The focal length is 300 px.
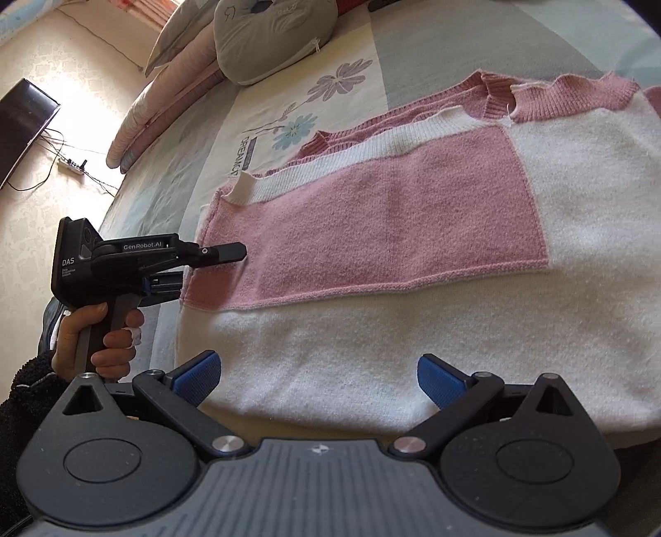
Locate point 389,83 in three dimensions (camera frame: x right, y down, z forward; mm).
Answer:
(83, -239, 304)

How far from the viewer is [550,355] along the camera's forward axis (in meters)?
0.115

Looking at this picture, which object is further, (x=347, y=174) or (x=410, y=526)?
(x=347, y=174)

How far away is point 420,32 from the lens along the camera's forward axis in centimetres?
31.8

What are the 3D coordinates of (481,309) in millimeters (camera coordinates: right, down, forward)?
(85, 14, 146)

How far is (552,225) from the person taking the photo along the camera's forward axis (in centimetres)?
13.1

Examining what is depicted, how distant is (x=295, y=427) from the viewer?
7.67 inches

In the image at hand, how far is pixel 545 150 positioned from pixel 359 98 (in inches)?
9.73

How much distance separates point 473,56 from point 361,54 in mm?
199

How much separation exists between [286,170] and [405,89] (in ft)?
0.538

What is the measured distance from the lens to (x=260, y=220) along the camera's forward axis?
301 mm

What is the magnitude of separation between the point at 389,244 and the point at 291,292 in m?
0.080

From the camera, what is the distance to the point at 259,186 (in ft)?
1.078

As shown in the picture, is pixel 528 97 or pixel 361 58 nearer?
pixel 528 97

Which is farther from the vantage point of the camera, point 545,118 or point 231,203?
point 231,203

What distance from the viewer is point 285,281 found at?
0.234m

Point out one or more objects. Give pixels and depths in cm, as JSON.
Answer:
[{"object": "sweater", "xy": [393, 231], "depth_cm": 19.7}]

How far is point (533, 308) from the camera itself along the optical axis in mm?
128
